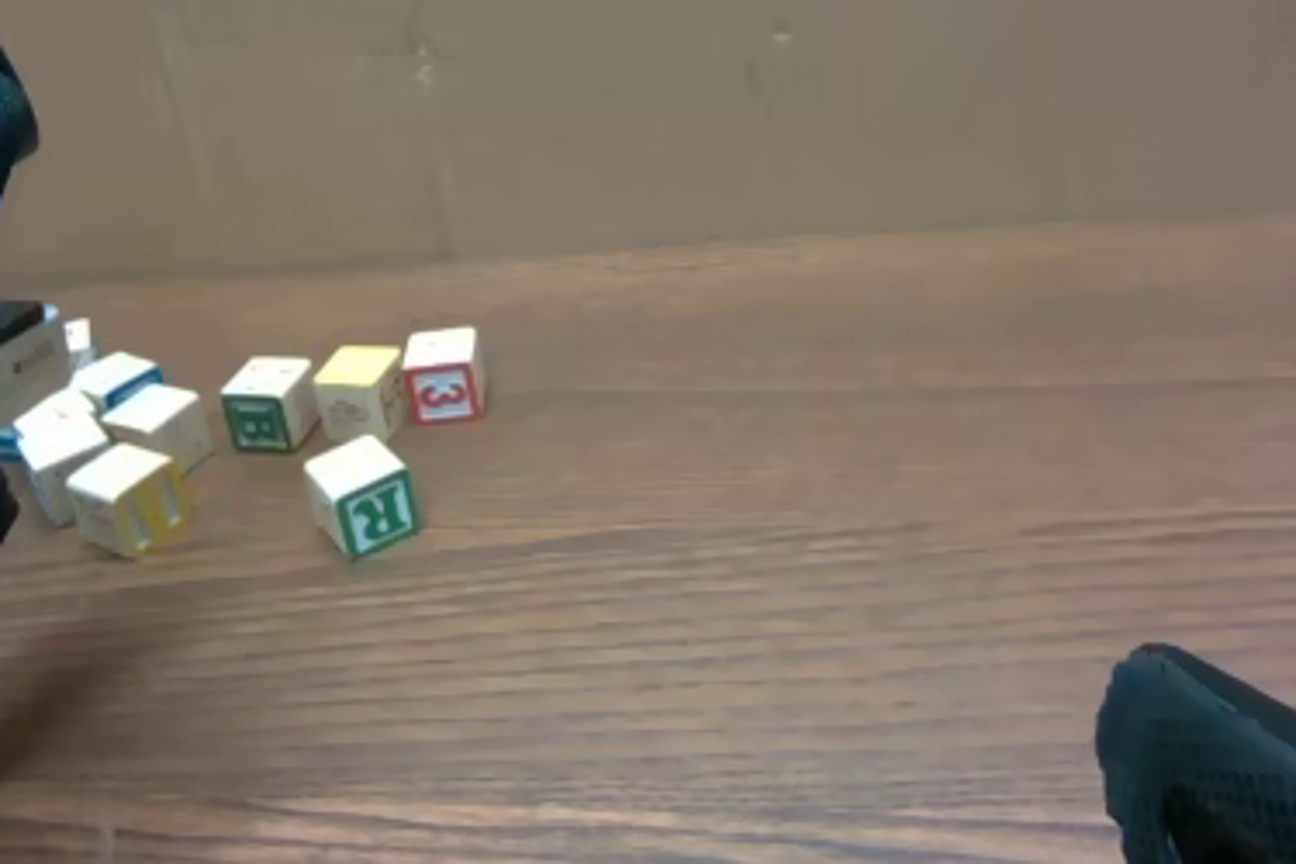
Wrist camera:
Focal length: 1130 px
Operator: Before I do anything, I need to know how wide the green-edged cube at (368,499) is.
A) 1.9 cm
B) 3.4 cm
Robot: B)
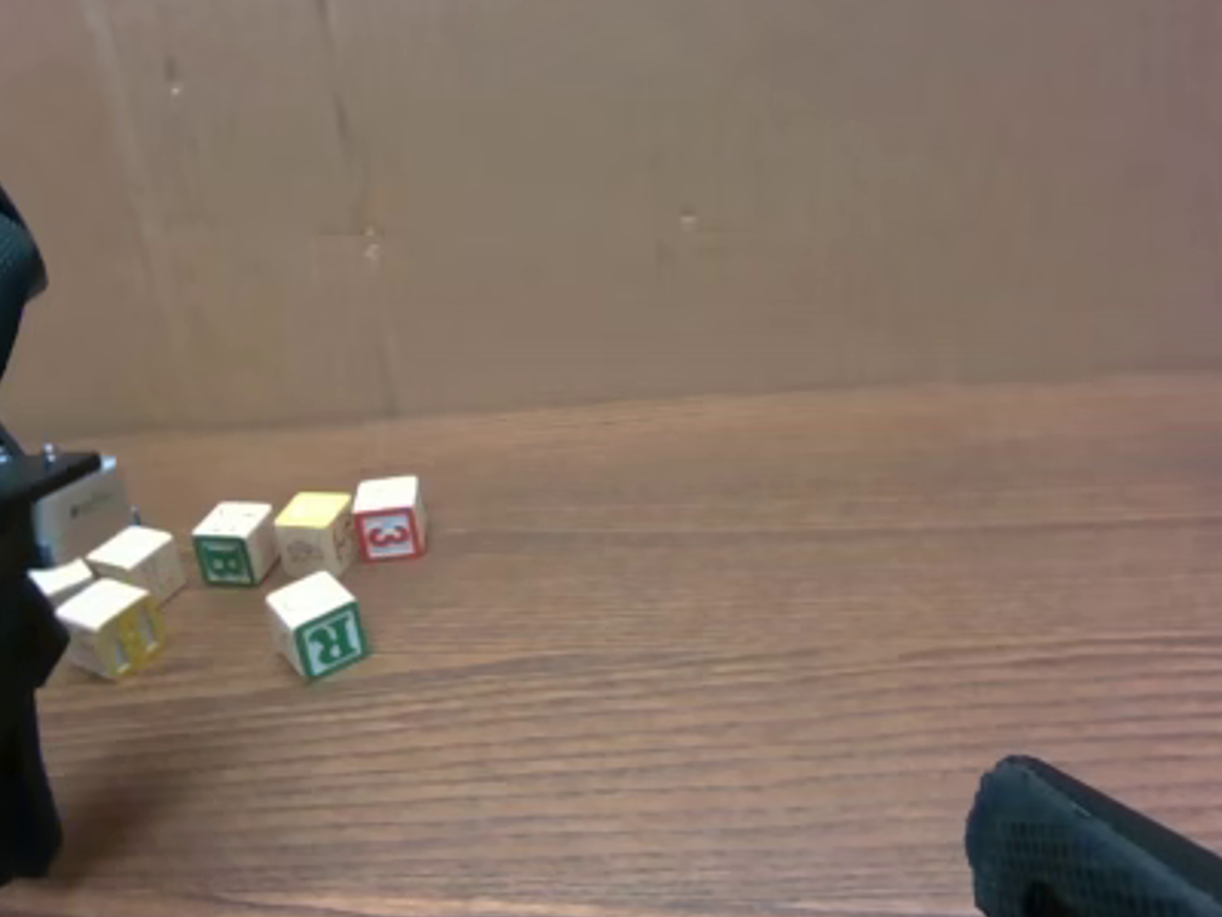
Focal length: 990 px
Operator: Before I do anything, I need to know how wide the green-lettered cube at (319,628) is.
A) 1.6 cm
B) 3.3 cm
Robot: B)
